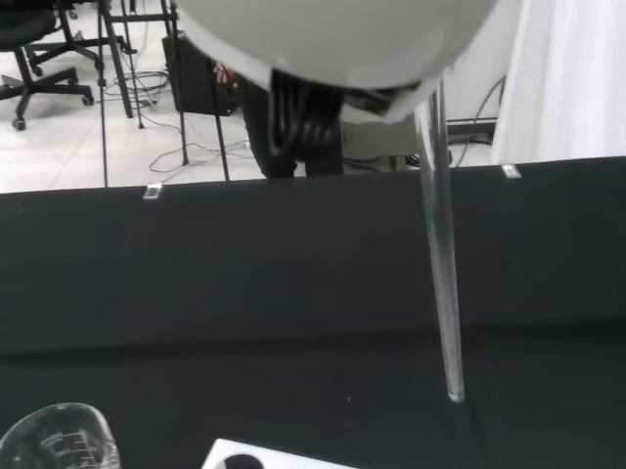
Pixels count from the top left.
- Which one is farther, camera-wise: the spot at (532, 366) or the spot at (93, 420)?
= spot at (532, 366)
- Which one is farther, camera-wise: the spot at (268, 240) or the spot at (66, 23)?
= spot at (66, 23)
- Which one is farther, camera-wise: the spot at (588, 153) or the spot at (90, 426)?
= spot at (588, 153)
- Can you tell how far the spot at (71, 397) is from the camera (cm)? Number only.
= 52.3
